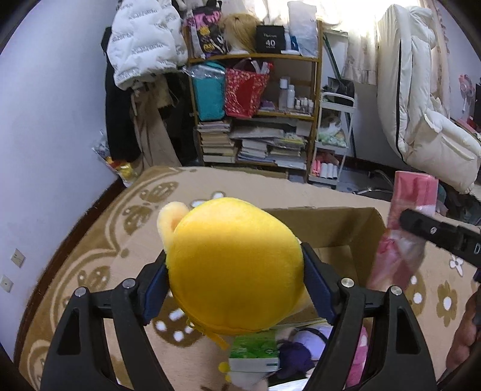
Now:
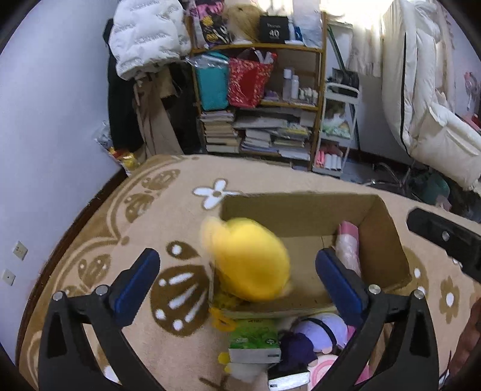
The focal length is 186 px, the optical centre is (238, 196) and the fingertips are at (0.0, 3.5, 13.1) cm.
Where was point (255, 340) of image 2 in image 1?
[255, 349]
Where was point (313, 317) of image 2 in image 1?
[310, 327]
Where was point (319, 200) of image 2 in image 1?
[316, 215]
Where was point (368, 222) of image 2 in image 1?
[364, 234]
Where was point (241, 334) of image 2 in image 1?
[241, 344]
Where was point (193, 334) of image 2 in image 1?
[194, 345]
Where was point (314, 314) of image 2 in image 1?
[311, 324]
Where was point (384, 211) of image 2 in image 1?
[381, 223]
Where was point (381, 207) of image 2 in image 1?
[377, 220]
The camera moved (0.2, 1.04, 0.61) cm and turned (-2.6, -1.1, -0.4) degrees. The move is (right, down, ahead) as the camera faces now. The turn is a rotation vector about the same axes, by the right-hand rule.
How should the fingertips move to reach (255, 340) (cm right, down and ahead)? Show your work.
In image 1: (255, 349)
Lens distortion: too large to triangulate
Estimated depth: about 15.7 cm
Right of the camera: about 1.9 cm
Down from the camera: about 15.6 cm
From the fingertips = (right, down, depth) - fingertips = (1.9, 15.6, 15.7) - (0.0, 3.5, 13.1) = (1.9, 12.1, 2.6) cm
Between the fingers? no
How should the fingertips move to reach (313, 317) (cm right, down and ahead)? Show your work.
In image 1: (310, 327)
Lens distortion: too large to triangulate
Estimated depth: about 18.8 cm
Right of the camera: about 9.7 cm
Down from the camera: about 15.6 cm
From the fingertips = (right, down, depth) - fingertips = (9.7, 15.6, 18.8) - (0.0, 3.5, 13.1) = (9.7, 12.1, 5.7) cm
Between the fingers? no
